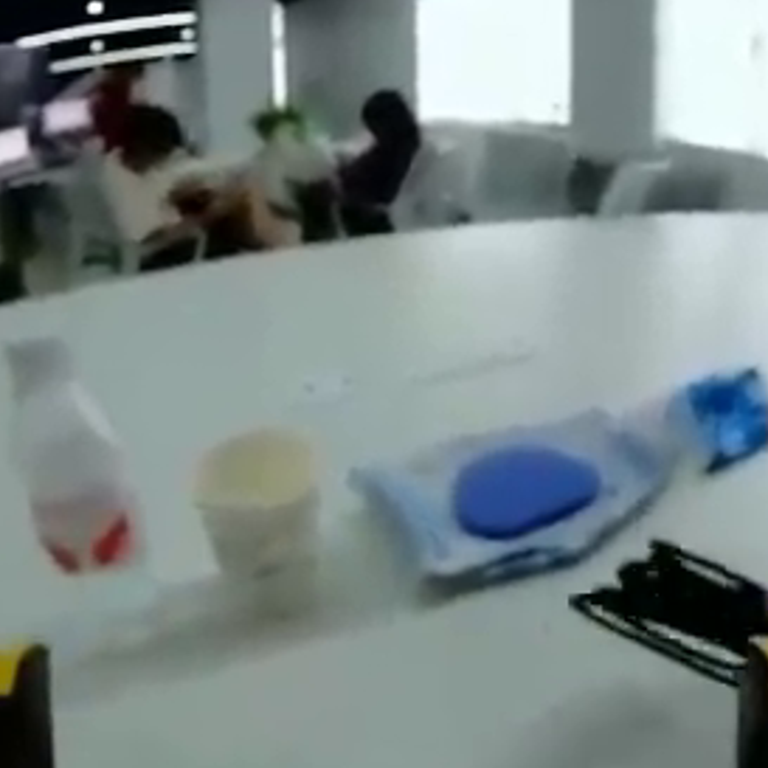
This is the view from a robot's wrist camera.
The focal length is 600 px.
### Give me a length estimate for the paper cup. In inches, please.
3.5

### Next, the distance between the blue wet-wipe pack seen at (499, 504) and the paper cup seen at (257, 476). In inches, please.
6.2

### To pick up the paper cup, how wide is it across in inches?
2.2

